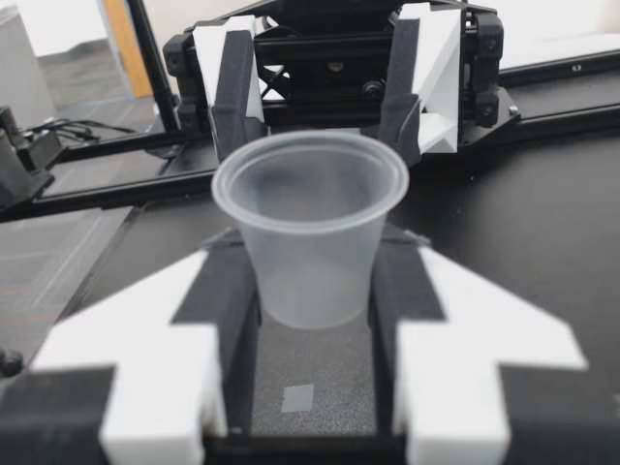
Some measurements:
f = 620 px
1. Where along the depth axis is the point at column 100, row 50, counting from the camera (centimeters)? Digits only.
473.7
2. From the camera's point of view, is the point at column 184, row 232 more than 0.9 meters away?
No.
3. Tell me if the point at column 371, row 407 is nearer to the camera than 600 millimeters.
Yes.
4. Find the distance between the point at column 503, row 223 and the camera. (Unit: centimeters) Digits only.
49.9
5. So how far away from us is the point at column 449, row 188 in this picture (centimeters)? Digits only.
57.4
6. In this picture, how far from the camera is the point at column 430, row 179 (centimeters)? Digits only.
59.9
